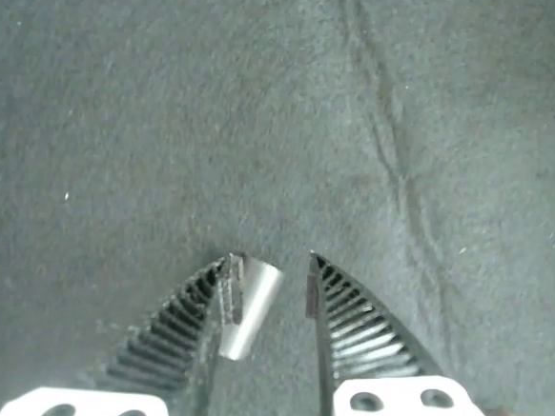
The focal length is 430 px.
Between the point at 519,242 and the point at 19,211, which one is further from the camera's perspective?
the point at 519,242

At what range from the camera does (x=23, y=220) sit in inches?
6.64

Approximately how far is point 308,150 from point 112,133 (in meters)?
0.08

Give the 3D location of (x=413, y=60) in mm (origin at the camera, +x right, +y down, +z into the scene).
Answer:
(62, -68, 200)

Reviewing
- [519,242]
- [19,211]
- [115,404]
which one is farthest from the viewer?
[519,242]

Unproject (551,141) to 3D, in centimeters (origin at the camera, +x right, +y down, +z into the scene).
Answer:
(13.0, -3.2, 20.9)

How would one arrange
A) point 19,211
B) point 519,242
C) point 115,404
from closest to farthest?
point 115,404 < point 19,211 < point 519,242

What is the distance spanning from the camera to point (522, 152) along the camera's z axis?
20.6cm

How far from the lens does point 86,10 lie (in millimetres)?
177

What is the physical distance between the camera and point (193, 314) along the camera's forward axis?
103mm

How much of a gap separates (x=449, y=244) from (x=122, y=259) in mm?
142

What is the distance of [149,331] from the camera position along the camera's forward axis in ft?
0.31

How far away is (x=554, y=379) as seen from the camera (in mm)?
202

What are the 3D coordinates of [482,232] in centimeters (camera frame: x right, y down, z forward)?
(9.3, 1.1, 20.1)

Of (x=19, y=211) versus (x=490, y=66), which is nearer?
(x=19, y=211)

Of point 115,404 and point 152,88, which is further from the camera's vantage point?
point 152,88

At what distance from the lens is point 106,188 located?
0.573 ft

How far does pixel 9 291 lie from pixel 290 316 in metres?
0.11

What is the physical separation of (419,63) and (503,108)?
4.5 centimetres

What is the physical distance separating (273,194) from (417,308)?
0.08m

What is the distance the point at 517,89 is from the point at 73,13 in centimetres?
20.2

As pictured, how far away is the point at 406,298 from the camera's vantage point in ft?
0.63

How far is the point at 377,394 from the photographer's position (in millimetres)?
78
